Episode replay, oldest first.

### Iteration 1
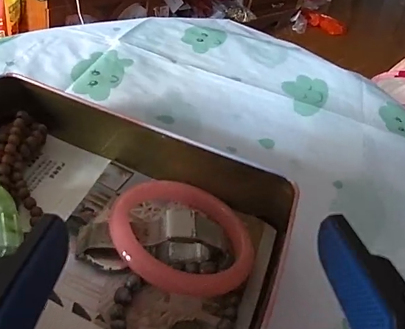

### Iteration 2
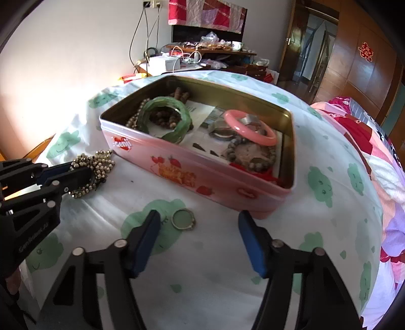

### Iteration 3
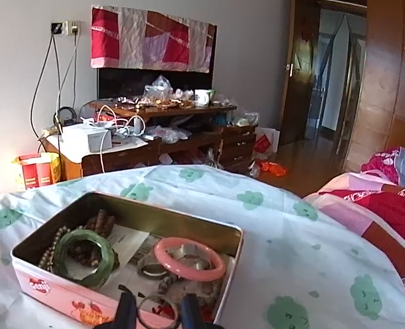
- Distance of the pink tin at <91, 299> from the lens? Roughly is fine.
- 184 mm
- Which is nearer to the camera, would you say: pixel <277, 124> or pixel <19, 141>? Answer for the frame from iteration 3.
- pixel <19, 141>
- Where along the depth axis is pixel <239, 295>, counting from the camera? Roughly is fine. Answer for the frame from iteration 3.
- 263 mm
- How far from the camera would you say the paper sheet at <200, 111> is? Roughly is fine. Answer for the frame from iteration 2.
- 226 mm
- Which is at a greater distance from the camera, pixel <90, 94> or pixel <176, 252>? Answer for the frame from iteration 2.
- pixel <90, 94>
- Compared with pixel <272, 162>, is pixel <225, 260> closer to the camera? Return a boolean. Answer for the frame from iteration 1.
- true
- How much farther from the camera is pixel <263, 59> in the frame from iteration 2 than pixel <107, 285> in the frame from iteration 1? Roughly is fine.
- 1149 mm
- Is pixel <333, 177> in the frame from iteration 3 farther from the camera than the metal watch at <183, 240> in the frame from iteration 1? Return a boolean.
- true
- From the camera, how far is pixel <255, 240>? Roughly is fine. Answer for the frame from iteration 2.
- 78 mm
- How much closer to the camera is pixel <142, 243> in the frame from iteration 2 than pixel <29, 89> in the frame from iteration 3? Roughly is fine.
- 1190 mm
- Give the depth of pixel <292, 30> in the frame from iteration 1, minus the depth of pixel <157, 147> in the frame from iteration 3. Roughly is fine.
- 513 mm
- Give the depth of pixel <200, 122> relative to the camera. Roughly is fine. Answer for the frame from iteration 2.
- 210 mm
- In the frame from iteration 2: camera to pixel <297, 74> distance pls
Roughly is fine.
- 2787 mm
